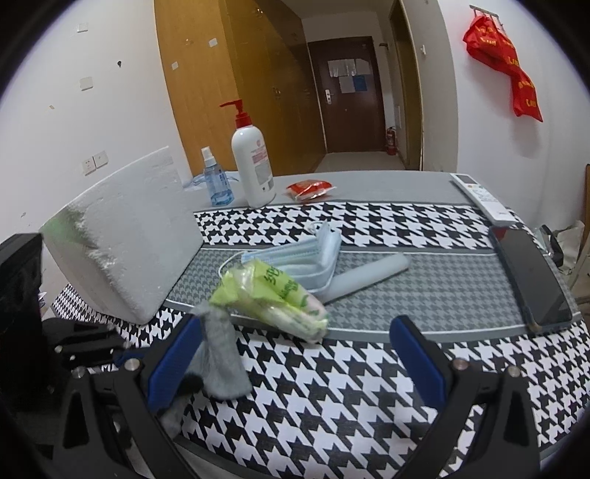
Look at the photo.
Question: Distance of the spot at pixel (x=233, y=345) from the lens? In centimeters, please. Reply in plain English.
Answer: About 15.0 cm from the camera.

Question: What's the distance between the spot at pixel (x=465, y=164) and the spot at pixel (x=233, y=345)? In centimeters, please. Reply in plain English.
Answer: My estimate is 136.8 cm.

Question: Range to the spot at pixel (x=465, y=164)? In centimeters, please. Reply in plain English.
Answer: Estimated at 92.1 cm.

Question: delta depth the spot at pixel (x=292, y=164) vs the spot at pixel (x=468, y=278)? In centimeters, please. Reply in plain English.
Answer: 195.4 cm.

